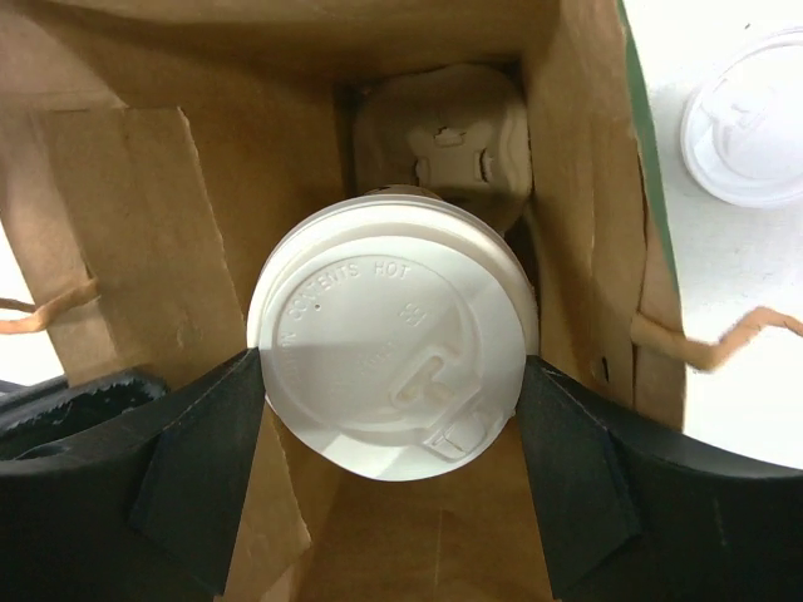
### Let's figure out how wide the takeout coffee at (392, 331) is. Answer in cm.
About 8.0 centimetres.

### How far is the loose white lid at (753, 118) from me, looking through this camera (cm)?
About 27.5 centimetres.

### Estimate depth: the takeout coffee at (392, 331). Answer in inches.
About 5.5 inches.

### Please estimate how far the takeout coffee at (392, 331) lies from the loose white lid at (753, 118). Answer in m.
About 0.267 metres.

